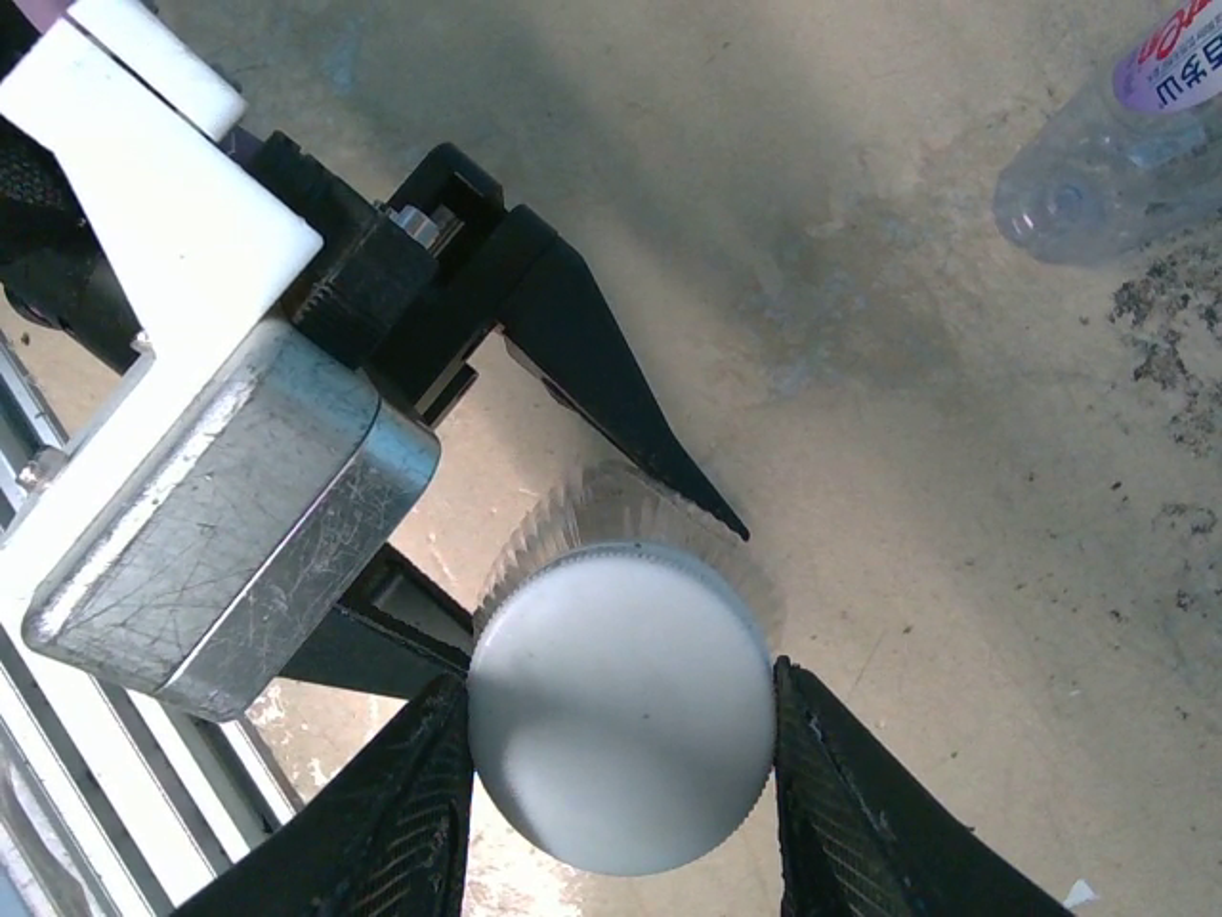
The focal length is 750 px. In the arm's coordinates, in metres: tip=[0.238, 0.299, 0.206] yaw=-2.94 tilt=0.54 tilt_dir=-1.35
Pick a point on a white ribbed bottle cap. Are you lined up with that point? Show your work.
White ribbed bottle cap: pixel (621, 682)
Going straight down, the gripper lands at: (622, 709)
Gap right in the picture ~ 0.000 m
Gap up in the picture ~ 0.005 m
Picture right, in the arm's axes = (cos(yaw), sin(yaw)) = (cos(-2.94), sin(-2.94)) = (-0.980, -0.200)
Picture up, in the arm's axes = (-sin(yaw), cos(yaw)) = (0.200, -0.980)
Move = gap right * picture right + gap up * picture up = 0.000 * (-0.980, -0.200) + 0.005 * (0.200, -0.980) = (0.001, -0.005) m
New position = tip + move = (0.238, 0.299) + (0.001, -0.005) = (0.239, 0.294) m
Distance to move = sqrt(0.001**2 + (-0.005)**2) = 0.005 m
Lined up (within 0.02 m)? 0.005 < 0.02, so yes
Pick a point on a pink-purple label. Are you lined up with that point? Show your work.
Pink-purple label: pixel (1169, 75)
Going straight down, the gripper lands at: (622, 709)
Gap right in the picture ~ 0.137 m
Gap up in the picture ~ 0.131 m
Picture right, in the arm's axes = (cos(yaw), sin(yaw)) = (cos(-2.94), sin(-2.94)) = (-0.980, -0.200)
Picture up, in the arm's axes = (-sin(yaw), cos(yaw)) = (0.200, -0.980)
Move = gap right * picture right + gap up * picture up = 0.137 * (-0.980, -0.200) + 0.131 * (0.200, -0.980) = (-0.108, -0.156) m
New position = tip + move = (0.238, 0.299) + (-0.108, -0.156) = (0.130, 0.143) m
Distance to move = sqrt((-0.108)**2 + (-0.156)**2) = 0.190 m
Lined up (within 0.02 m)? 0.190 >= 0.02, so no
